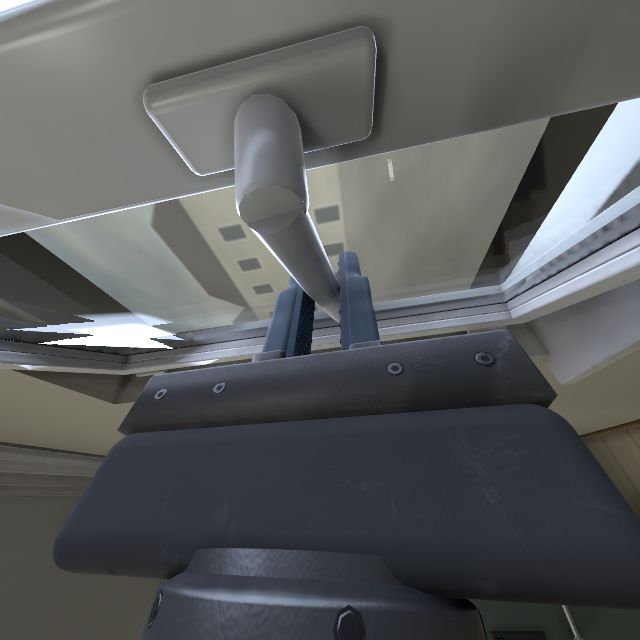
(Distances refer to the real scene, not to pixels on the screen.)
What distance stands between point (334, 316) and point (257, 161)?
0.359ft

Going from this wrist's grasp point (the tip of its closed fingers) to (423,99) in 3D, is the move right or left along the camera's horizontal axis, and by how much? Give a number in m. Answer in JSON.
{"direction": "right", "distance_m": 0.032}

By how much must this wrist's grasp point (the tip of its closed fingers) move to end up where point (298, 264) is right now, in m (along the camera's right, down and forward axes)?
(-0.012, 0.012, -0.066)

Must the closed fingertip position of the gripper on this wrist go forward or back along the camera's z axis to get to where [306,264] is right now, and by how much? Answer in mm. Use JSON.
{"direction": "back", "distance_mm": 64}

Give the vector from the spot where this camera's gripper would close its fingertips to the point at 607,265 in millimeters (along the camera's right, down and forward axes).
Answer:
(348, -36, 146)

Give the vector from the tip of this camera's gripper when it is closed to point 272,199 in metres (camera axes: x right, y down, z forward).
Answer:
(-0.017, 0.000, -0.088)

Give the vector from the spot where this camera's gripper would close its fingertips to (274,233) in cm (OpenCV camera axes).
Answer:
(-1.7, 0.7, -8.4)

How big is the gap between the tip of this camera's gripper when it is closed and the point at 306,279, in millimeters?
57

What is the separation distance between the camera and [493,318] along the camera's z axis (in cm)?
49.2

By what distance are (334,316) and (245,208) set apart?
0.10 m

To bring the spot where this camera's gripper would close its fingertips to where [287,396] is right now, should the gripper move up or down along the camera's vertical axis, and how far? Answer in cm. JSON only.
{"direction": "down", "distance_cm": 5.1}

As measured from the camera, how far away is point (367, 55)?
65 millimetres

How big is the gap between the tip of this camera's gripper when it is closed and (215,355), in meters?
0.49

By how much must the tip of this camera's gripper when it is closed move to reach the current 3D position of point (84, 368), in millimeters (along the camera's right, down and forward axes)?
(-492, 132, 353)

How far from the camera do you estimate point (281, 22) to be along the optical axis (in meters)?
0.06

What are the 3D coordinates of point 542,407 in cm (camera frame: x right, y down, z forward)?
(4.4, 1.7, 4.9)

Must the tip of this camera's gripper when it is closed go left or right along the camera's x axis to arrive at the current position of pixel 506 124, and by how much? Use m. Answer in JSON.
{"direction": "right", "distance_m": 0.071}

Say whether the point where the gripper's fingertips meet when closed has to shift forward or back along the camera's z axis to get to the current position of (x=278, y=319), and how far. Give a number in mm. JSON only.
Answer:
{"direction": "back", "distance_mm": 42}

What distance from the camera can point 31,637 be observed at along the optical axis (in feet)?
3.29
